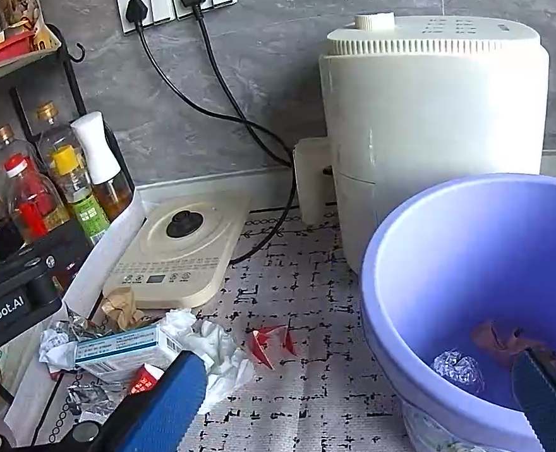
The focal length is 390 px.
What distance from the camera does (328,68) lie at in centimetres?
29.5

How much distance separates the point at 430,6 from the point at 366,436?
1.568 feet

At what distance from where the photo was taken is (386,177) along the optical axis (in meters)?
0.308

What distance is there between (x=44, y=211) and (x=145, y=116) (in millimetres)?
212

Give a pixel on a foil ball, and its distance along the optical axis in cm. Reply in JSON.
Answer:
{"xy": [460, 369], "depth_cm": 26.6}

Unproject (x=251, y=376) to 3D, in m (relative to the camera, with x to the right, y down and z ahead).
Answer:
(-0.029, 0.138, 0.343)

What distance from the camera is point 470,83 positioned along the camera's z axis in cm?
23.8

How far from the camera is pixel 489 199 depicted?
0.790 ft

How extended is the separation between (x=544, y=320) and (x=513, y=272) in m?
0.053

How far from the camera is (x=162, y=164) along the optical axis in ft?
2.017

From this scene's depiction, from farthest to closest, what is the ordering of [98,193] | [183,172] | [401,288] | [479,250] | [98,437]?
[183,172], [98,193], [479,250], [401,288], [98,437]

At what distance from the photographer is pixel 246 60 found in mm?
494

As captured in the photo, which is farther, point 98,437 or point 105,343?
point 105,343

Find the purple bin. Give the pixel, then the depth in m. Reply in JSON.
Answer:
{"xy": [535, 287], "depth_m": 0.251}

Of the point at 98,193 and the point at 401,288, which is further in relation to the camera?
the point at 98,193

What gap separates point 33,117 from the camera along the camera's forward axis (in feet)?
1.942

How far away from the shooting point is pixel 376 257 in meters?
0.200

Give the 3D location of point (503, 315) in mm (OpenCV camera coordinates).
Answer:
(185, 75, 277)

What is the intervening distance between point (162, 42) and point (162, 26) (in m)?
0.023
